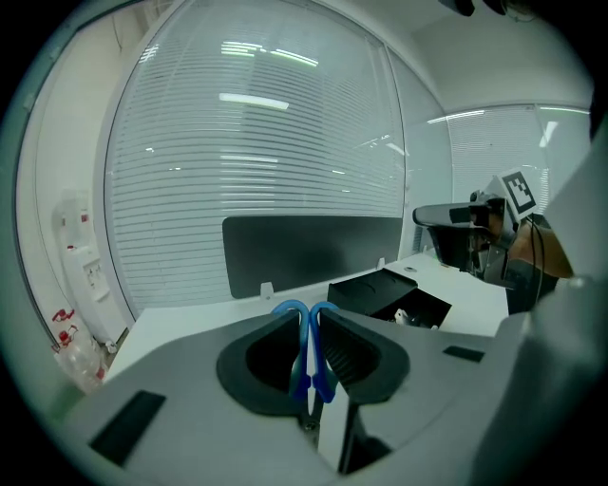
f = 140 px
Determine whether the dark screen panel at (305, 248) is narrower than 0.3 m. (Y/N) Y
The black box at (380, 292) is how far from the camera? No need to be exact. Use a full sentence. The photo places the black box at (380, 292) at a depth of 0.34 m.
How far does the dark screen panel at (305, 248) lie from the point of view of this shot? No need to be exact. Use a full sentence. The distance from the camera to the dark screen panel at (305, 248) comes out to 0.45 m.
